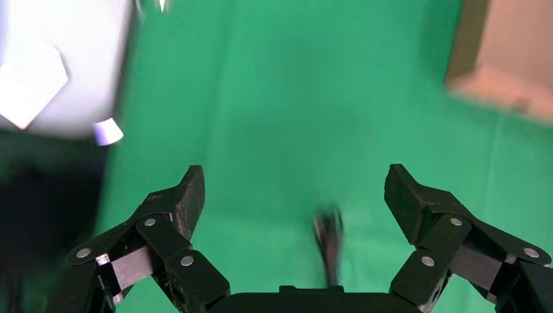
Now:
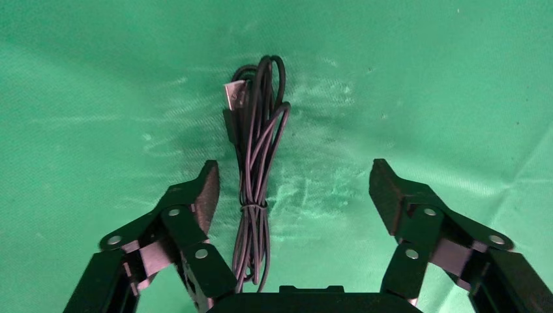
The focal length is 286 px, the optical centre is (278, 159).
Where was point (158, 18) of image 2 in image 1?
[283, 209]
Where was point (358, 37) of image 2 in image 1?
[368, 202]
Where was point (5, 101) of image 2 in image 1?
[222, 252]
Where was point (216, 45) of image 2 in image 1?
[307, 215]
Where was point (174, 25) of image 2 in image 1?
[289, 210]
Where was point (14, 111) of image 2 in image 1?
[224, 256]
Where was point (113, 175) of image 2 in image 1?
[262, 282]
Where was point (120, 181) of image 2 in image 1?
[266, 285]
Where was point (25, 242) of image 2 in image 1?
out of view
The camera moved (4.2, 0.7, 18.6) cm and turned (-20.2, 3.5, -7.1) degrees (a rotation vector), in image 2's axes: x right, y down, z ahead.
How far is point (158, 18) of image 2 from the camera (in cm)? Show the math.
In image 1: (283, 209)
Lens distortion: small
Corrected for the turn = (283, 209) rotated by (20.2, -3.5, 7.1) degrees = (265, 106)
Disparity in x = 265 − 158 = 107 px
Pixels from centre = 265 − 278 = -13 px
Depth = (focal length × move right − pixels from centre × move ahead) / disparity = (286 × 4.2 − (-13) × 18.6) / 107 = (1201.2 − (-241.8)) / 107 = 1443 / 107 = 13.5 cm
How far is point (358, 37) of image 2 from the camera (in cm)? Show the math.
In image 1: (368, 202)
Lens distortion: small
Corrected for the turn = (368, 202) rotated by (20.2, -3.5, 7.1) degrees = (350, 110)
Disparity in y = 110 − 37 = 73 px
Pixels from centre = 110 − 159 = -49 px
Depth = (focal length × move down − pixels from centre × move ahead) / disparity = (286 × 0.7 − (-49) × 18.6) / 73 = (200.2 − (-911.4)) / 73 = 1111.6 / 73 = 15.2 cm
